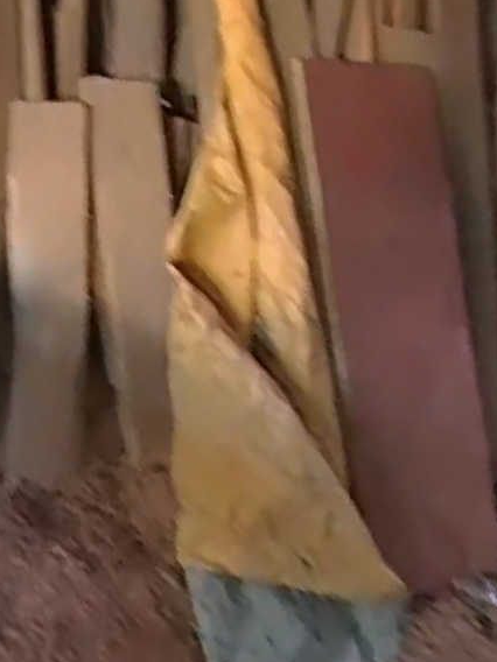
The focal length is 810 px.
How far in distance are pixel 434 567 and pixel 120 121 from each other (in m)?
1.196

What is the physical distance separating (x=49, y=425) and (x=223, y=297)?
450mm

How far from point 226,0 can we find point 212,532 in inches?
44.31

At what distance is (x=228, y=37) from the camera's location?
176.1cm

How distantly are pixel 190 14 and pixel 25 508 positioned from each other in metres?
1.164

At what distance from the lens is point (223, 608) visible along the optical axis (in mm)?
1566

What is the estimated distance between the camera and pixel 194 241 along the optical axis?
66.23 inches

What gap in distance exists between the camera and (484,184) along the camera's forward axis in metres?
2.381

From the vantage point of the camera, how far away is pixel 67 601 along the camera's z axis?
1616 mm

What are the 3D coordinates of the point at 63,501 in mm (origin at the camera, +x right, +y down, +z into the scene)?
(-381, 351, 1699)

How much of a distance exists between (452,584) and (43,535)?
0.897m

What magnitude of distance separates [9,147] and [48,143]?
82 millimetres

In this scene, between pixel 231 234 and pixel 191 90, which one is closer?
pixel 231 234

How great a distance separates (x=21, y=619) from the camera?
157.0 centimetres

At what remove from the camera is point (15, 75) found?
173.0cm

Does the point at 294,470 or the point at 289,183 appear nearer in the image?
the point at 294,470

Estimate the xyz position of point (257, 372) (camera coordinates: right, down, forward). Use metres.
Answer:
(0.017, 0.081, 1.613)

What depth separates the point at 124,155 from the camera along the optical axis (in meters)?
1.725

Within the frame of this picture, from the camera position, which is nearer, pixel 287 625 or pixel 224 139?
pixel 287 625

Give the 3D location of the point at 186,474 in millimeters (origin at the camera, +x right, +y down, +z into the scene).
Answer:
(-124, 285, 1635)

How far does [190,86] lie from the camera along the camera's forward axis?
75.16 inches
